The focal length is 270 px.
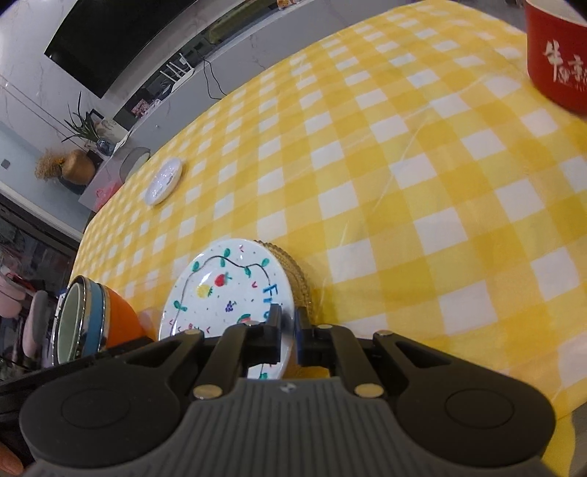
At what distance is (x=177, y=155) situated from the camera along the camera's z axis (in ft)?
1.49

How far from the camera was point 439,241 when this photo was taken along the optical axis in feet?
0.50

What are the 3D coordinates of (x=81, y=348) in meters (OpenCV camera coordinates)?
(-0.183, 0.088, 0.180)

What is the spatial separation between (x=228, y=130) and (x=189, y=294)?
0.28 meters

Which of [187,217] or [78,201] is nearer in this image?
[187,217]

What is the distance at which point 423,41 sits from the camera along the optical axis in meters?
0.24

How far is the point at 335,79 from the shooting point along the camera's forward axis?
11.48 inches

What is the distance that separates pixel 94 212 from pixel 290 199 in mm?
2848

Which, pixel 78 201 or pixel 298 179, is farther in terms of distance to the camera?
pixel 78 201

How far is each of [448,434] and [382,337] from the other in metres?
0.05

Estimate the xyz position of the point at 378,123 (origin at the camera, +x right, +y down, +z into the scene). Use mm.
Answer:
(80, -113, 222)

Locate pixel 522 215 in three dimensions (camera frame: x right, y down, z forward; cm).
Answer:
(14.4, -2.0, 12.4)

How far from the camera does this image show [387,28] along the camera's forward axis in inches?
11.68

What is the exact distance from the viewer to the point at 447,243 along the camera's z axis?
0.485 feet

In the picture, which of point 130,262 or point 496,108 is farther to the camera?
point 130,262

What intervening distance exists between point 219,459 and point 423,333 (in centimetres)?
13.2

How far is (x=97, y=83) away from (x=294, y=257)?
209.5 cm

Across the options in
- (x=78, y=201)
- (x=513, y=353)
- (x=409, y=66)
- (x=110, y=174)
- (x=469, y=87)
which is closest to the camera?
(x=513, y=353)

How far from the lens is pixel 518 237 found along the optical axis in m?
0.12

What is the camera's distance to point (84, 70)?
1.19 metres

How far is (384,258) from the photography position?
0.552ft

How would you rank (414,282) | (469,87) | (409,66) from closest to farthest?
(414,282), (469,87), (409,66)

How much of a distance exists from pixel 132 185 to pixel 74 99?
6.012 ft
